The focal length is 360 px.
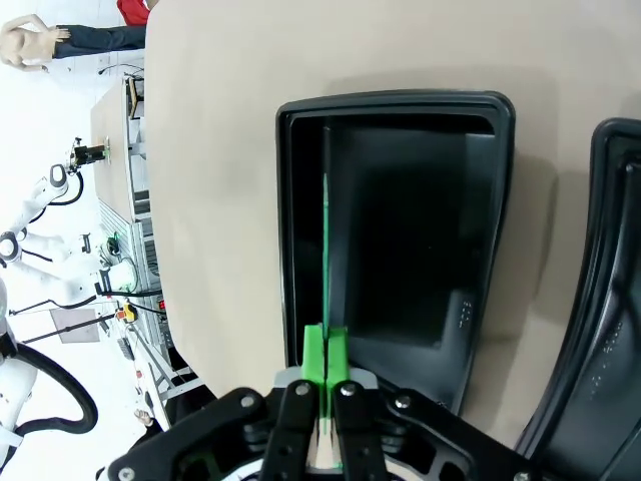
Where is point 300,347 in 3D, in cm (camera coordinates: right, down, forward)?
(-1.4, 7.0, 25.0)

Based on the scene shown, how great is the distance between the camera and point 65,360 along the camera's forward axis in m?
2.216

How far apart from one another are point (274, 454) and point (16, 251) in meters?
1.990

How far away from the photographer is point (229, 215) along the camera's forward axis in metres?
0.336

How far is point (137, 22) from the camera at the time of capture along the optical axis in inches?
77.56

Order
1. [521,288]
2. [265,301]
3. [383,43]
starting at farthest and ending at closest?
[265,301]
[383,43]
[521,288]

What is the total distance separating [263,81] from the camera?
255 millimetres

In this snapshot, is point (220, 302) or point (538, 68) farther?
point (220, 302)

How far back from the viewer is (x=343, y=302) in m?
0.239

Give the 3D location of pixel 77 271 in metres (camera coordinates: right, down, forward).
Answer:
(-1.199, 0.106, 1.478)

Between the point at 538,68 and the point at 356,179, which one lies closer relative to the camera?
the point at 538,68

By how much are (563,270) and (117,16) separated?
343.3cm

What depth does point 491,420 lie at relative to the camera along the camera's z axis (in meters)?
0.170

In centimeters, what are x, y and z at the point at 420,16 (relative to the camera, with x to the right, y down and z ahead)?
(5.1, -11.9, 15.1)

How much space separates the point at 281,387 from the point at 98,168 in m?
2.186

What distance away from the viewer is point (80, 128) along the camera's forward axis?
91.36 inches

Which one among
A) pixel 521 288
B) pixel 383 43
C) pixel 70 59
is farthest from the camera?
pixel 70 59

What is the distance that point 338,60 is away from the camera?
198 mm

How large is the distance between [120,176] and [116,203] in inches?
8.27

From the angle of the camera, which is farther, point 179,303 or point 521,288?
point 179,303

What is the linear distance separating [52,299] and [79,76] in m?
2.004

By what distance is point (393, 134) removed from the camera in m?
0.181

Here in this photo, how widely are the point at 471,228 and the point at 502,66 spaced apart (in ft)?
0.255
